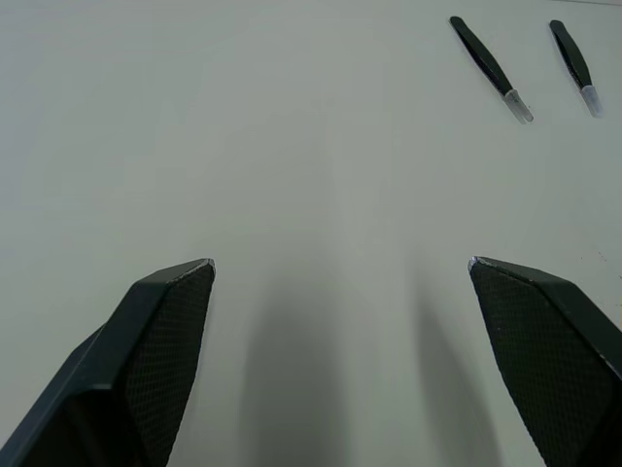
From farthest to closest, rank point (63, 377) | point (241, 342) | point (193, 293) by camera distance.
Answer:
point (241, 342) > point (193, 293) > point (63, 377)

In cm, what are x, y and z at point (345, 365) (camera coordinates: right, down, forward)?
(1.0, 4.0, 11.3)

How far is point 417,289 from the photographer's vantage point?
130mm

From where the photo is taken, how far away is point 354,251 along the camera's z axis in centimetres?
13.7

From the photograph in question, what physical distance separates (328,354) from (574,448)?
0.07 meters

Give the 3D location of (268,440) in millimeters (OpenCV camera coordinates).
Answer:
(-11, 54, 99)

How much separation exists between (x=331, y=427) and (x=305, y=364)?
0.060 ft

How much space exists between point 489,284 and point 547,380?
1.04 inches

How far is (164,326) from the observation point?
0.07 m

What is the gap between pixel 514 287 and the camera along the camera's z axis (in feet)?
0.26

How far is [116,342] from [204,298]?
3.4 centimetres

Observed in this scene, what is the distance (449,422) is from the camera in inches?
4.26

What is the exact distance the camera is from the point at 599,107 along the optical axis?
0.20 metres

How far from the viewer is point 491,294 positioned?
0.09 meters

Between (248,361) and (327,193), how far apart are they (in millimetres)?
71

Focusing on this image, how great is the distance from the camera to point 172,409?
72 millimetres

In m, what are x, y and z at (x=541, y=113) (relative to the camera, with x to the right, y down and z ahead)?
(0.121, -0.062, 0.200)

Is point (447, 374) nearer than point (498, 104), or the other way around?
point (447, 374)

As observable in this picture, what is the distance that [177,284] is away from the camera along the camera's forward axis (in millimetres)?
74

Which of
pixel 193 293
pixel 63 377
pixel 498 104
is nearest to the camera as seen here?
pixel 63 377

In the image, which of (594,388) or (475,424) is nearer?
(594,388)

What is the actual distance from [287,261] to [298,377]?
0.127 feet

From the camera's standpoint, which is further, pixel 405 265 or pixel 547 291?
pixel 405 265
